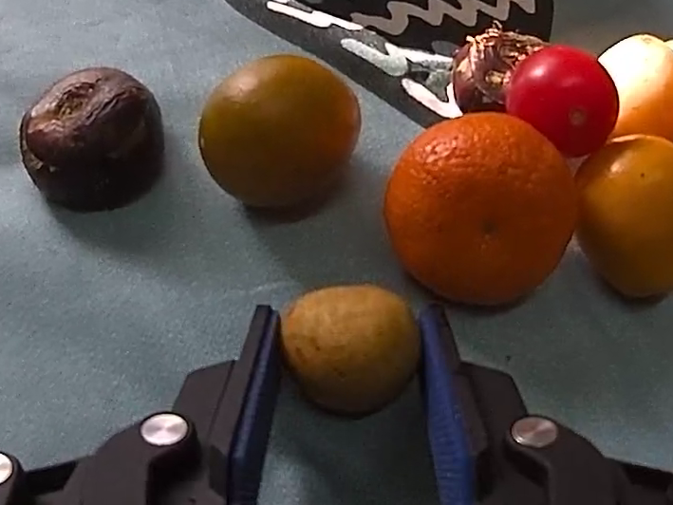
To line the dark wrinkled fruit at (x=92, y=139) up horizontally with the small brownish-yellow fruit at (x=349, y=346) in the image, which way should it slide, right or left? Right.
Would moving the dark wrinkled fruit at (x=92, y=139) a bit to the right, as the camera sees it, bring it sideways closer to the green-orange fruit at (x=279, y=128)? Yes.
